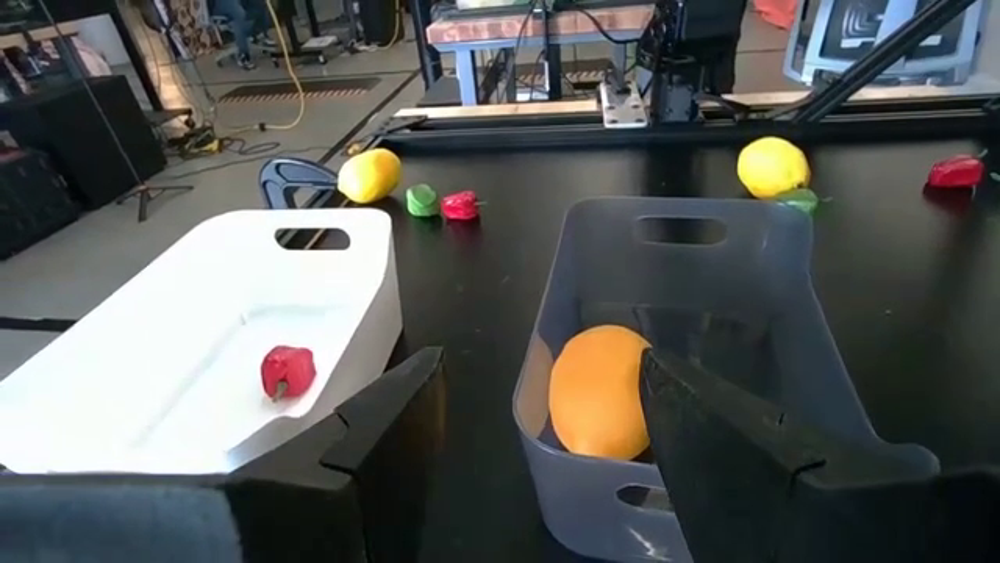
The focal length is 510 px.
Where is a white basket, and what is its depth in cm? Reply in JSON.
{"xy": [136, 399], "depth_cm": 29.2}
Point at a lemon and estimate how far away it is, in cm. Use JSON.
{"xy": [772, 166], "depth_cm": 43.7}
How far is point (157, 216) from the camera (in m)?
2.612
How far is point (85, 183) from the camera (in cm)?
267.4
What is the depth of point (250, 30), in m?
4.395
